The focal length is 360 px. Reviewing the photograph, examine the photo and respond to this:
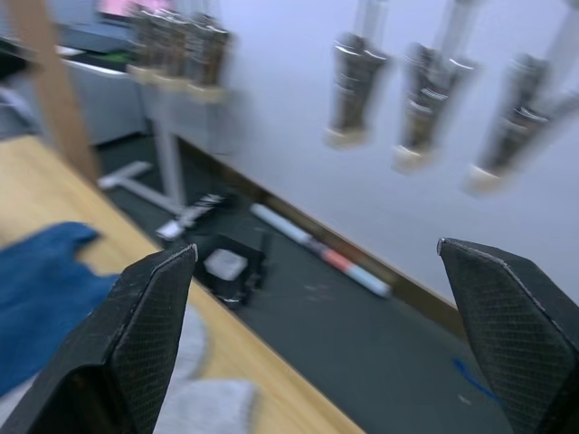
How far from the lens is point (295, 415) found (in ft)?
0.84

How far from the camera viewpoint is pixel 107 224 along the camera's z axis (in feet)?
1.30

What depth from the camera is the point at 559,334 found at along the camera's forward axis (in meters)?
0.06

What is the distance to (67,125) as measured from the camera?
482 mm

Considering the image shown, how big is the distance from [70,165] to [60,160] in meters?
0.01

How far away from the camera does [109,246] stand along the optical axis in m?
0.37

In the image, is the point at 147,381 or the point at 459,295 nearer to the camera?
the point at 147,381

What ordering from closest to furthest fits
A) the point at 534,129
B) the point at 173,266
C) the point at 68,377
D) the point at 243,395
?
the point at 68,377 < the point at 173,266 < the point at 534,129 < the point at 243,395

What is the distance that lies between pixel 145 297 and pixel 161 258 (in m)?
0.02

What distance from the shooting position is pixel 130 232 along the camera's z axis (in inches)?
15.34

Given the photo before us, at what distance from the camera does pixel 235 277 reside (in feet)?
3.61

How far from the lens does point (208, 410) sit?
25.2 centimetres

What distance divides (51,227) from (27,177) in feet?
0.45

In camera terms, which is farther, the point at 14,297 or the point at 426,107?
the point at 14,297

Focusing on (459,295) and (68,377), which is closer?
(68,377)

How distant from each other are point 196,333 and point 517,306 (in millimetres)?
271

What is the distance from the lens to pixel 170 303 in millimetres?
83

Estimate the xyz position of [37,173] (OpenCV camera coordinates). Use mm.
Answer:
(-339, -56, 470)

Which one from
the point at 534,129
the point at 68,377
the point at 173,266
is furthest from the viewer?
the point at 534,129

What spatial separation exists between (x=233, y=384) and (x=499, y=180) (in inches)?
8.87

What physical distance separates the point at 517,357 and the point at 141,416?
75 millimetres

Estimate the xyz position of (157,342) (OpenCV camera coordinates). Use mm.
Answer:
(-28, 27, 75)

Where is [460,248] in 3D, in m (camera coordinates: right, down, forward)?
(0.046, 0.009, 0.095)
